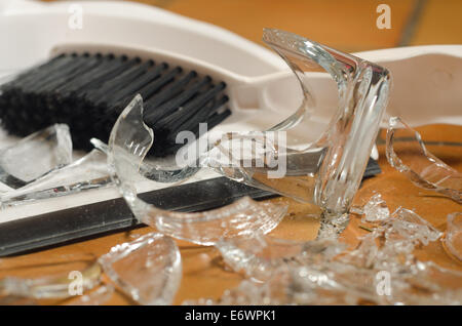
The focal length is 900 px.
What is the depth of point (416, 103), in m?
0.46
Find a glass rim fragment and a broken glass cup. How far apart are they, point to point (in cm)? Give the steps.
Glass rim fragment: at (165, 220), depth ≈ 37.7 cm
Broken glass cup: at (332, 146), depth ≈ 39.5 cm
Offset across the image ≈ 7.8 cm
Depth offset = 39.5 - 37.7 = 1.8 cm
Distance = √(offset across the image² + depth offset²) = √(7.8² + 1.8²) = 8.0 cm
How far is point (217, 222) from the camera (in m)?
0.38
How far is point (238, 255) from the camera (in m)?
0.37
